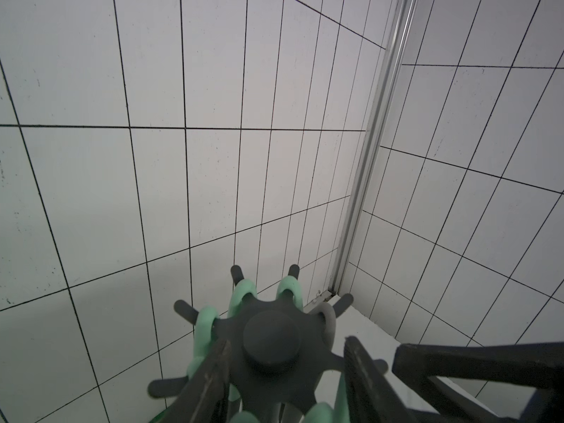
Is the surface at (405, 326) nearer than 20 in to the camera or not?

no

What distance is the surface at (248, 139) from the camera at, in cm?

about 35.3 cm

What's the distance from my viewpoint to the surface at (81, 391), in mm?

about 319 mm

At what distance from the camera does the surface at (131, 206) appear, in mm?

about 278 mm

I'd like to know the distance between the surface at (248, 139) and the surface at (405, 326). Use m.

about 0.583 m

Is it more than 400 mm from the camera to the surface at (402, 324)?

yes

